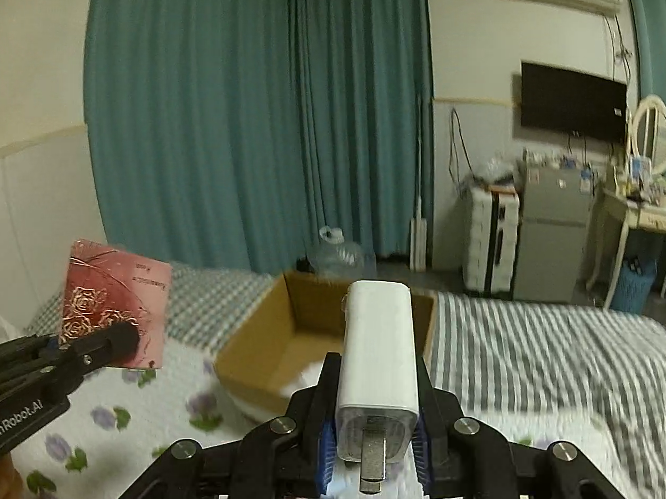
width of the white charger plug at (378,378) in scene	0.8 inches
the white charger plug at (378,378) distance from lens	3.3 inches
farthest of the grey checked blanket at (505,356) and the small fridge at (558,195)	The small fridge
